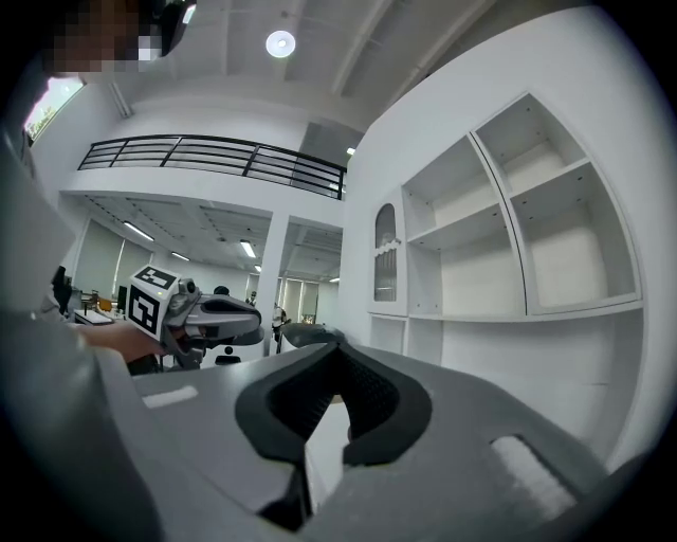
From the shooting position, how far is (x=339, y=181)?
2.580m

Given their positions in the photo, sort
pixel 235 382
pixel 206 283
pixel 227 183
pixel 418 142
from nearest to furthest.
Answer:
pixel 235 382 → pixel 418 142 → pixel 227 183 → pixel 206 283

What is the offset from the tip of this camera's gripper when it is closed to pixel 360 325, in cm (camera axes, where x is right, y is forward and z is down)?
(19.4, 125.3, 46.4)

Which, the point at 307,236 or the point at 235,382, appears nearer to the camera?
the point at 235,382

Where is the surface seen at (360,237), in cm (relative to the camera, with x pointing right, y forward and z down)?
(22.5, 166.9, -31.4)

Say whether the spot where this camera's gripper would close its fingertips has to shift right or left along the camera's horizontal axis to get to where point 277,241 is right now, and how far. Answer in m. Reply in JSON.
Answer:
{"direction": "left", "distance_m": 0.745}

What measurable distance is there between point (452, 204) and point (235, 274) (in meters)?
6.472

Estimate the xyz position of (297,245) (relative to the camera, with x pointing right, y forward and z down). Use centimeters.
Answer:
(-83.1, 314.1, -44.6)

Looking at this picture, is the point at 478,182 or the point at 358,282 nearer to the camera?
the point at 478,182

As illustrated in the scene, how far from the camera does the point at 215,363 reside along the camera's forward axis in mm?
758

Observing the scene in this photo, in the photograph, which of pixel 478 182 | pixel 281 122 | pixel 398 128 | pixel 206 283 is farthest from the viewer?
pixel 206 283

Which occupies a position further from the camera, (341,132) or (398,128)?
(341,132)

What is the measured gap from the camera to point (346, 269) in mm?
1910

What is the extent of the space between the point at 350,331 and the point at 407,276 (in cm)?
109.5

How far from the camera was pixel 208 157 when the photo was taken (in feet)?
6.071

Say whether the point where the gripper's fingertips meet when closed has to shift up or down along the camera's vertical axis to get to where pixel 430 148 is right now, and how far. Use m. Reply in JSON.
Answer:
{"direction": "up", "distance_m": 0.825}

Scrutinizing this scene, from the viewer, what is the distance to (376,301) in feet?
2.639

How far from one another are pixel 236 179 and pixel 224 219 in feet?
3.812

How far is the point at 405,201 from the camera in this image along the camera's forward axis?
0.713 m

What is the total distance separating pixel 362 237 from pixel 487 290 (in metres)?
1.245

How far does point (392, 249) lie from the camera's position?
0.730 metres

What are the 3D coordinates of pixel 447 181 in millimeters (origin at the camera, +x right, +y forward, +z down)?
(533, 638, -419)

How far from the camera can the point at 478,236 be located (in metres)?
0.520

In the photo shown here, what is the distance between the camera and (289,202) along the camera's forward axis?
2.012 metres

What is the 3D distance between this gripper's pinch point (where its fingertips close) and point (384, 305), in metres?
0.668

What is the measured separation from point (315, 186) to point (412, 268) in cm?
234.5

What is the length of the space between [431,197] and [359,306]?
1.057 m
